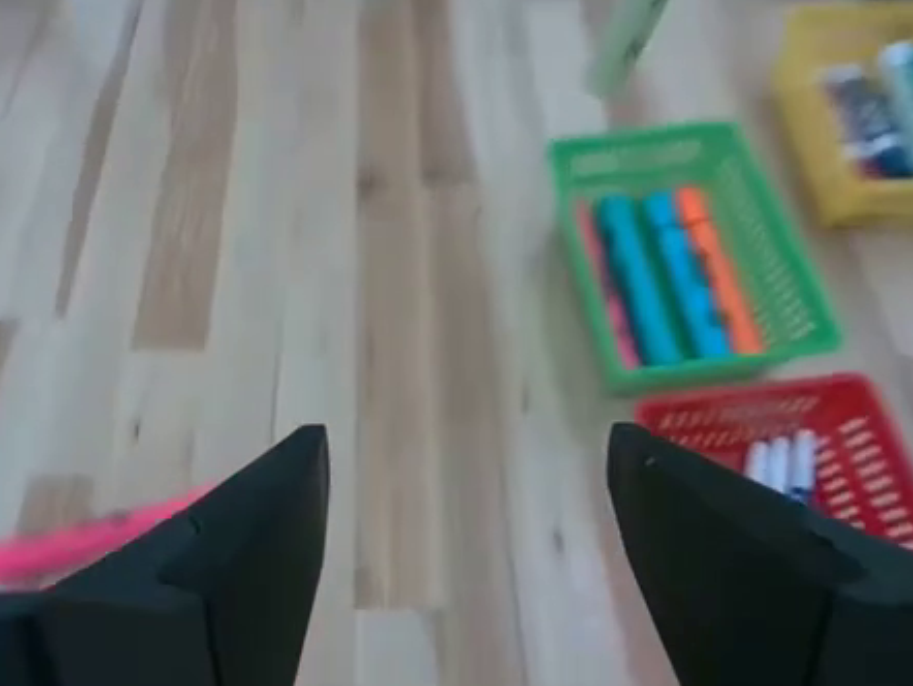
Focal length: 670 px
Q1. the green basket near <643, 162>, width
Round it. Reply in plain English.
A1. Around 12 centimetres, I'd say.

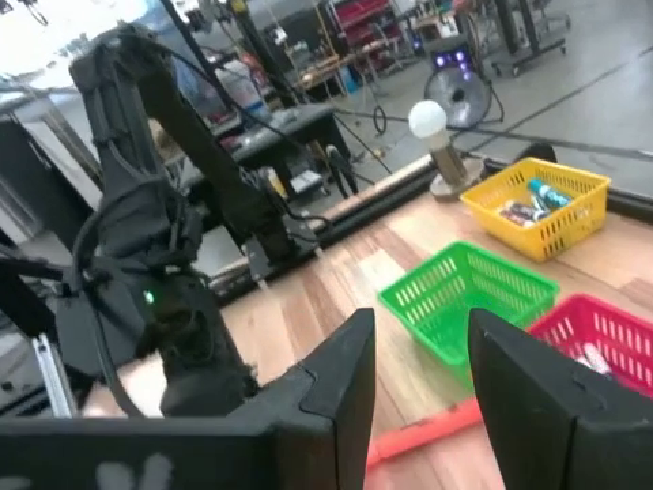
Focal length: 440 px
Q2. the yellow basket, width
Round it. Reply in plain English.
A2. Around 13 centimetres, I'd say.

